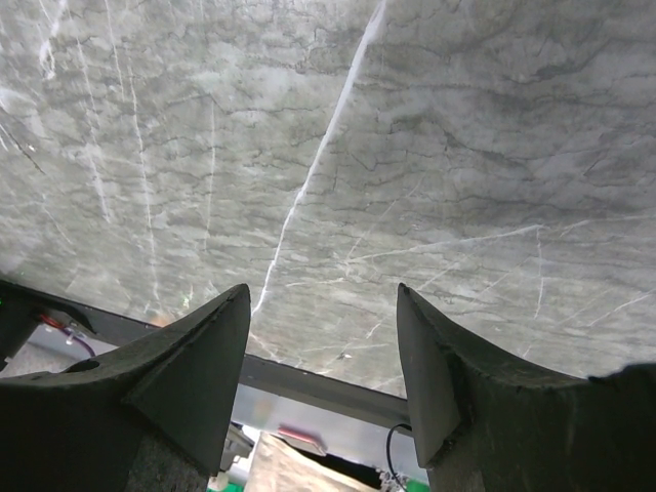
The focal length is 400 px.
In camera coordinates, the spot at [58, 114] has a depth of 17.8 centimeters.
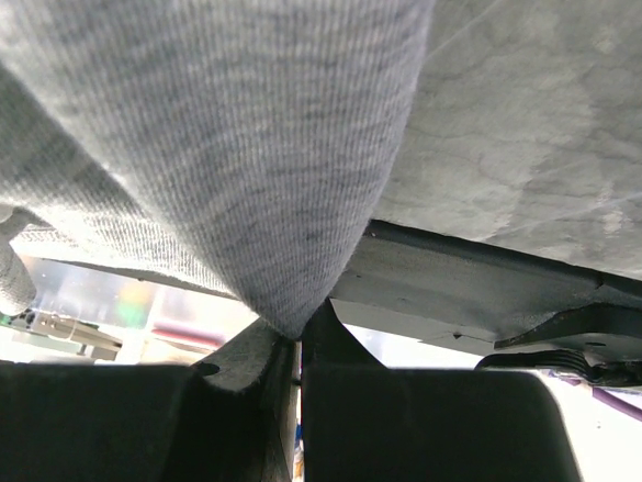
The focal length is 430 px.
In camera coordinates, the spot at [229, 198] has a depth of 7.3 centimeters.
